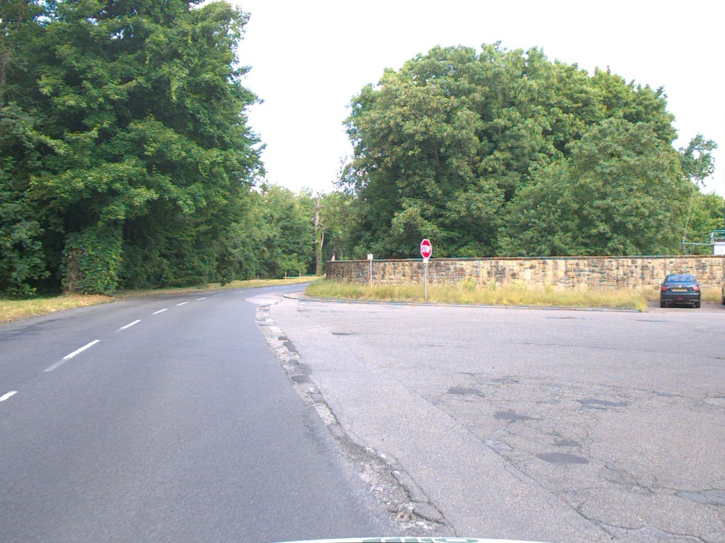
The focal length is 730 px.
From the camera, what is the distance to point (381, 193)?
63.9m

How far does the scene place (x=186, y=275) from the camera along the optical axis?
5332 centimetres

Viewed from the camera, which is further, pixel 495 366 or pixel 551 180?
pixel 551 180

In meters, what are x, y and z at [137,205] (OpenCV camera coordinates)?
(-9.63, -2.68, 31.59)

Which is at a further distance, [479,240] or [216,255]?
[479,240]

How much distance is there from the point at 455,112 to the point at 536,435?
53.1 meters

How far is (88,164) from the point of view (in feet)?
102

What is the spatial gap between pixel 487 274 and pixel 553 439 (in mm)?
35518

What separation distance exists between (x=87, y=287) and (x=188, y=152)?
749 centimetres

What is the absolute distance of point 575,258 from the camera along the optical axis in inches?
1584

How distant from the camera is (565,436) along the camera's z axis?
22.5 feet

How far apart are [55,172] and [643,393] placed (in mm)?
30694

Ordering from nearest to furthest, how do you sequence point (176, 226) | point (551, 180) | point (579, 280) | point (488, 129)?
point (579, 280) → point (176, 226) → point (551, 180) → point (488, 129)

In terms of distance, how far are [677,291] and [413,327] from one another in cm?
1861

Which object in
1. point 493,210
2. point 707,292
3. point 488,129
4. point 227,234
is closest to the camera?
point 707,292

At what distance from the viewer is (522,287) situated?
3798 cm

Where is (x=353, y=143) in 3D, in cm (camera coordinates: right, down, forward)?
(-78, -1041, 6239)

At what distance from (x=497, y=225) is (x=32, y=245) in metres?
33.3

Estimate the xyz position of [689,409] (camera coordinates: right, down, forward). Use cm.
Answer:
(389, 157, 862)

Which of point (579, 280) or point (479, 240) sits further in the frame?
point (479, 240)

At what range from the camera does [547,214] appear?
164ft

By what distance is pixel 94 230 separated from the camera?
33.3 m

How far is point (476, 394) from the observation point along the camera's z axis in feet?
29.3
